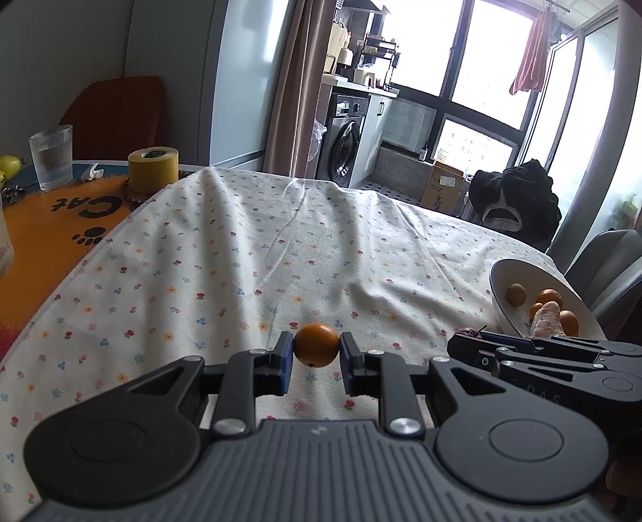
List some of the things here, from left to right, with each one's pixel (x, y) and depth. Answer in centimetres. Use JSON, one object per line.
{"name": "crumpled white tissue", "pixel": [91, 173], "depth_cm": 37.5}
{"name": "brown chair", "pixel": [114, 119], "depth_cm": 71.5}
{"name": "yellow tape roll", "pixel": [151, 169], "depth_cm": 35.3}
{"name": "brown egg", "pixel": [316, 345], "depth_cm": 13.8}
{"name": "washing machine", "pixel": [344, 123], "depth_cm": 162.7}
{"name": "cardboard box", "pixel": [441, 194], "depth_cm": 225.0}
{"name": "white plate", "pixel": [498, 282], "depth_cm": 30.5}
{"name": "brown egg", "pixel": [516, 294], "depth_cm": 30.0}
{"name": "black cloth bag", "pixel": [519, 202], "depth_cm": 98.4}
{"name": "brown egg", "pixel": [545, 296], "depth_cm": 29.3}

